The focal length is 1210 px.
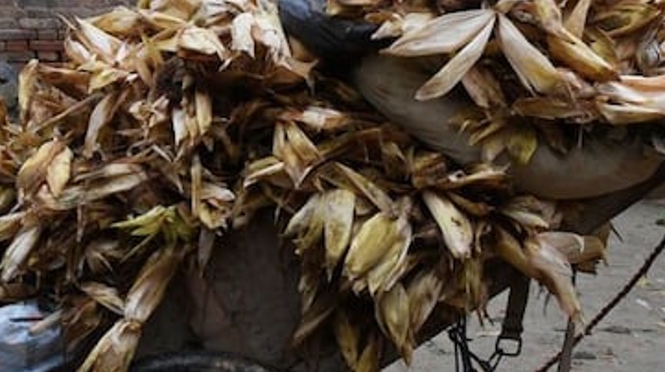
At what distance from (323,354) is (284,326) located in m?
0.11

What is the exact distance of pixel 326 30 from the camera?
2.75 meters

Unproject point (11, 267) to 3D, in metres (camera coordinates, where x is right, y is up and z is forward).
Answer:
(-0.72, -0.19, 2.79)

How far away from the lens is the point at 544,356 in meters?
5.84

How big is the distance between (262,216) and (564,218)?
70 centimetres

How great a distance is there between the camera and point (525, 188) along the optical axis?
2736 millimetres

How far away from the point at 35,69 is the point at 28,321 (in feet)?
2.32

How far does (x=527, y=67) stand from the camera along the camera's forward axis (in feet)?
8.55

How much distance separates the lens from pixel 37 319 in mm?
2795

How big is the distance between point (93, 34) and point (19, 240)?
0.61 m

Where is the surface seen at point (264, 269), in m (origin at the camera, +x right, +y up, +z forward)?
(-0.16, -0.19, 2.82)

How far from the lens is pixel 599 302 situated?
6.69m

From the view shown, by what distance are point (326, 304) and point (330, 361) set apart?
191 millimetres

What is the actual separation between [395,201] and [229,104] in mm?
462

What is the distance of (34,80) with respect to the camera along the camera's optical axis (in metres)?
3.22

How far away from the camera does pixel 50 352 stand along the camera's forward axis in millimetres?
2796

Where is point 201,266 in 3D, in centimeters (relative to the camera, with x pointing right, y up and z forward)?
(-29, -18, 273)

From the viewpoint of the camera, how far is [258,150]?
2.81 metres
